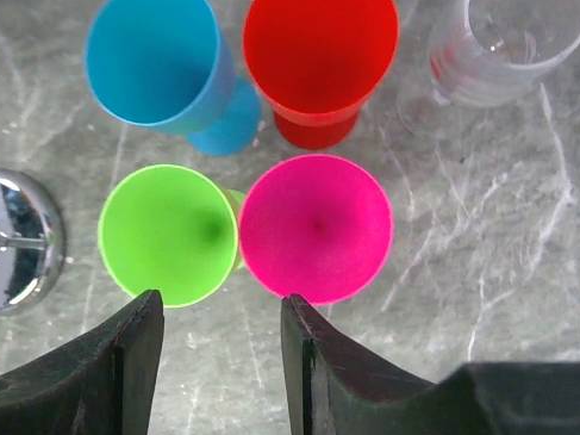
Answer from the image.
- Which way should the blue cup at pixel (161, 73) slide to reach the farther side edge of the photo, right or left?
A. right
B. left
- A
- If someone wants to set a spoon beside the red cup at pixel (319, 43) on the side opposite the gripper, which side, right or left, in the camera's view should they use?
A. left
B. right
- B
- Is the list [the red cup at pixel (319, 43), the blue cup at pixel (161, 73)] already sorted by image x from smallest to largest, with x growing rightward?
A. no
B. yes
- A
